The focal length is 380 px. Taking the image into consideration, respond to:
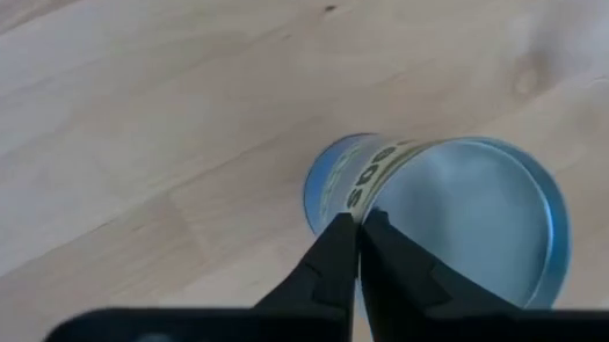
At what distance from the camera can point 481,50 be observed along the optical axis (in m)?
0.186

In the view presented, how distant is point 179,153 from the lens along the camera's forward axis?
0.173 m

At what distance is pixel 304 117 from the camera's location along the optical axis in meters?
0.179

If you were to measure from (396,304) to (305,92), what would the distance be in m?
0.125

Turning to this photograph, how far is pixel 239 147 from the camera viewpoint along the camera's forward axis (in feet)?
0.580

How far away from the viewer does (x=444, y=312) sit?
2.20 inches

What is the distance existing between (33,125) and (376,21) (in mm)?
161

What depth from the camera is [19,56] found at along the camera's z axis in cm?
15.9

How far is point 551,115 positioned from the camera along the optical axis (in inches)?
7.74

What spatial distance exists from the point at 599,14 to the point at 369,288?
0.670 ft

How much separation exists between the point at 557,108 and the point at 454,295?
0.183 metres

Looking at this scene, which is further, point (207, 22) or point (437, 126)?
point (437, 126)

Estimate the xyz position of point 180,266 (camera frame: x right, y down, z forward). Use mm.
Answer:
(-60, 46, 181)

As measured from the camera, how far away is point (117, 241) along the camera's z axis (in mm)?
175

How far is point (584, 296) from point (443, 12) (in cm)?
18.5

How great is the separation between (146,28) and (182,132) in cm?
4.7

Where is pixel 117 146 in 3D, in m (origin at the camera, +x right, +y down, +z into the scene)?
(-0.084, -0.011, 0.169)

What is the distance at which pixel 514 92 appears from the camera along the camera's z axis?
192 mm

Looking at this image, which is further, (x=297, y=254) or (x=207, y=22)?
(x=297, y=254)

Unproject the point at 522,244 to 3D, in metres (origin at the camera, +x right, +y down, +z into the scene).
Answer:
(0.073, 0.024, 0.122)
